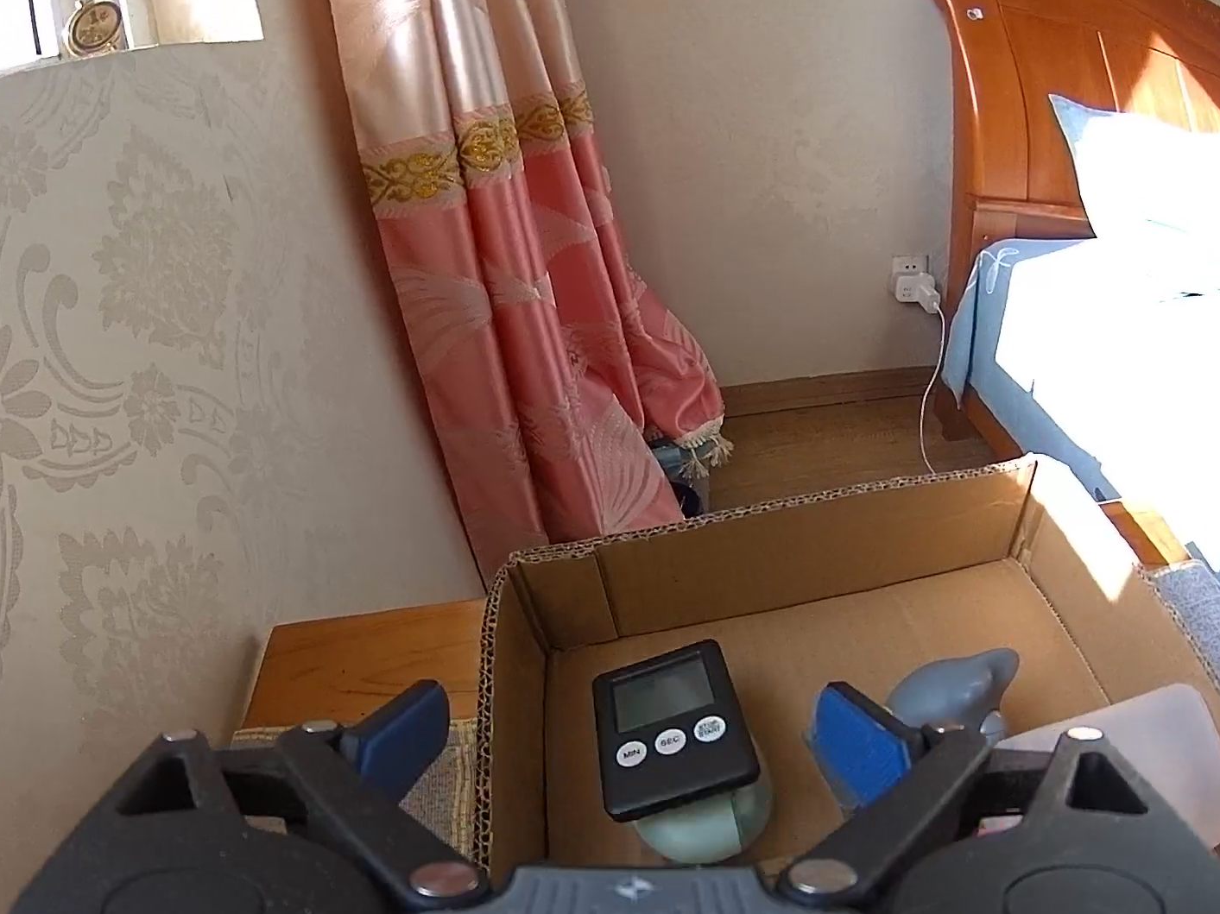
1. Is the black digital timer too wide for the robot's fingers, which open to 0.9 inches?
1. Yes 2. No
1
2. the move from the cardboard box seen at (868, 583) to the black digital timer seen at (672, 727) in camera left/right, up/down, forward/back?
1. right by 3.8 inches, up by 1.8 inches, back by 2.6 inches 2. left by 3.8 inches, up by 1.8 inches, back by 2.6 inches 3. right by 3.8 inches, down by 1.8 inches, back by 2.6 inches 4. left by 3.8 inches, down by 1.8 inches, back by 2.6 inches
4
